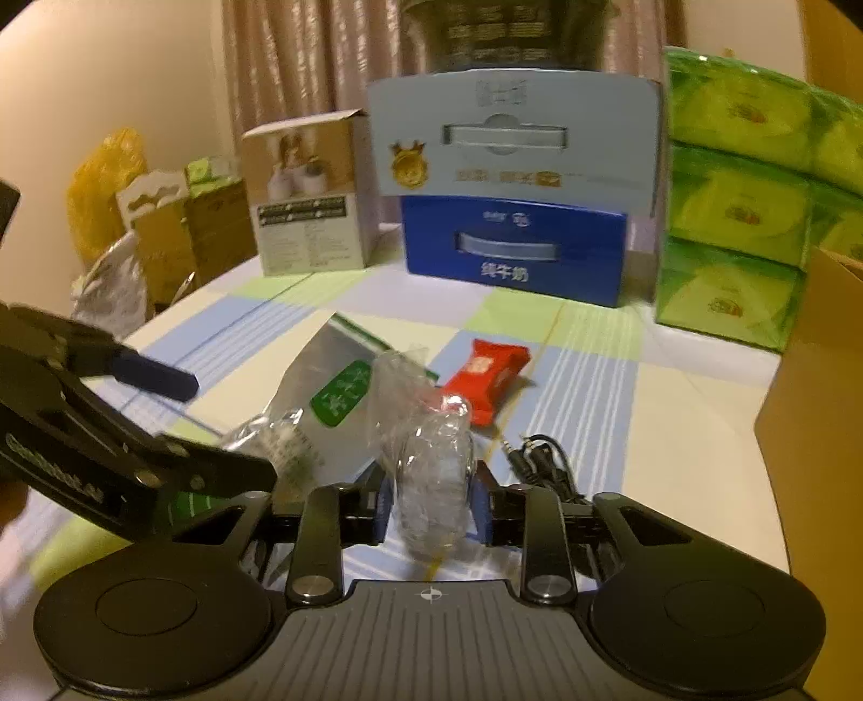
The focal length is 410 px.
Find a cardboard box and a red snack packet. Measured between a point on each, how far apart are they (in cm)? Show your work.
Cardboard box: at (307, 169), depth ≈ 38.8 cm
Red snack packet: at (492, 366), depth ≈ 24.4 cm
Difference across the image ≈ 27.9 cm
Depth difference = 38.8 - 24.4 = 14.4 cm
Straight-line distance = √(difference across the image² + depth difference²) = √(27.9² + 14.4²) = 31.4 cm
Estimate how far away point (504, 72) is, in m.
0.274
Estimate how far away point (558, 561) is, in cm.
6.3
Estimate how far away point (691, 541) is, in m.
0.061
